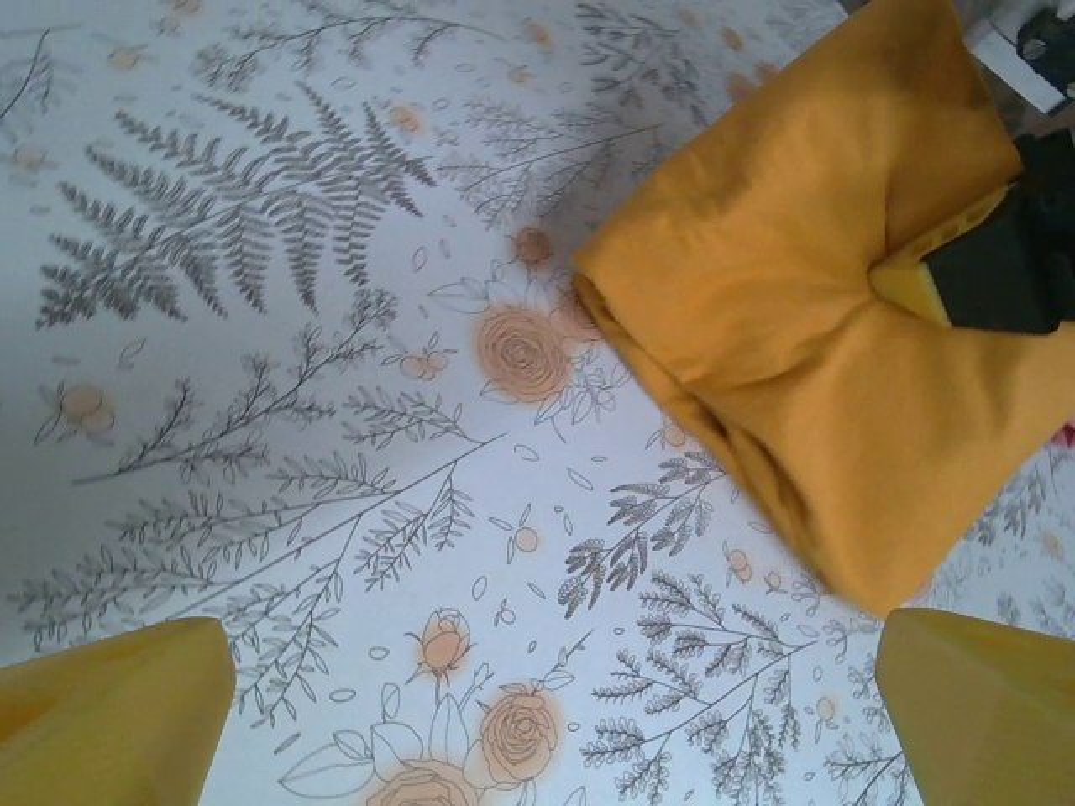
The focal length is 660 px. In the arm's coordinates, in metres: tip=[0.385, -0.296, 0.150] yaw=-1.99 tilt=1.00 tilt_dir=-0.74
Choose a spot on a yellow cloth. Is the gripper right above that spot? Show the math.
Yellow cloth: at (870, 427)
Where the gripper would land: (369, 696)
Gap right in the image ≈ 0.197 m
Gap up in the image ≈ 0.108 m
Image right, in the arm's axes = (cos(yaw), sin(yaw)) = (cos(-1.99), sin(-1.99)) = (-0.407, -0.913)
Image up, in the arm's axes = (-sin(yaw), cos(yaw)) = (0.913, -0.407)
Move = gap right · image right + gap up · image up = 0.197 · (-0.407, -0.913) + 0.108 · (0.913, -0.407) = (0.018, -0.224) m
Goal = tip + move = (0.385, -0.296) + (0.018, -0.224) = (0.403, -0.520) m
Length of the move = √(0.018² + (-0.224)²) = 0.225 m
Lined up (within 0.02 m)? 0.225 ≥ 0.02, so no
